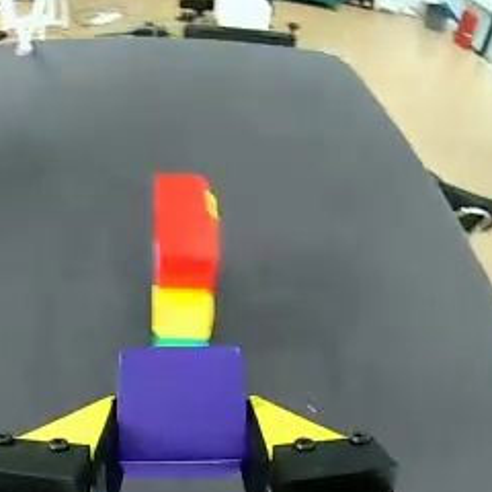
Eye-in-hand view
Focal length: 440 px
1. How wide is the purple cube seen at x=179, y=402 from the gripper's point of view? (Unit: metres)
~0.033 metres
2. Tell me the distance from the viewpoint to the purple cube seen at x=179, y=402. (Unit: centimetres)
~10.6 centimetres
